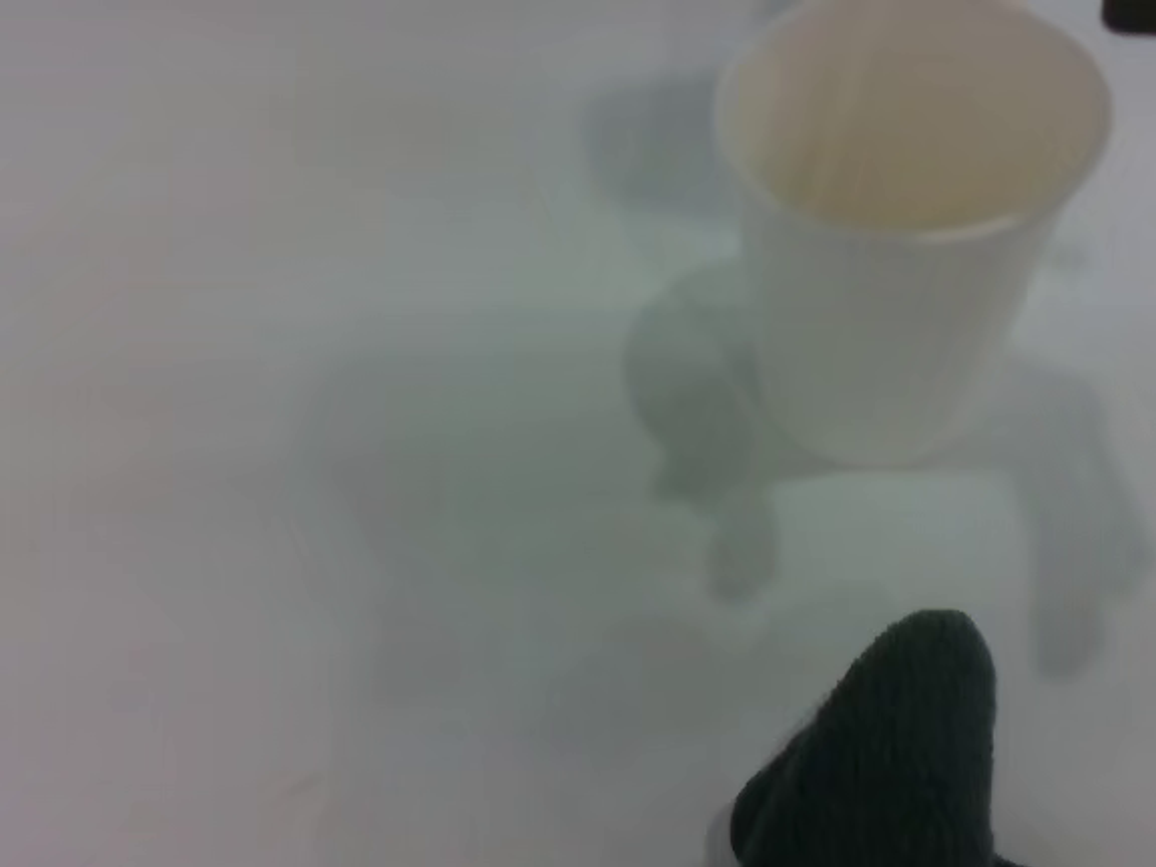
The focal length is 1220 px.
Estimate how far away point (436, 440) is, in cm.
28.7
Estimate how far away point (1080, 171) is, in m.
0.214
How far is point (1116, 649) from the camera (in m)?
0.249
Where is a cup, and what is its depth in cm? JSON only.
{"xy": [908, 141], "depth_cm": 25.4}
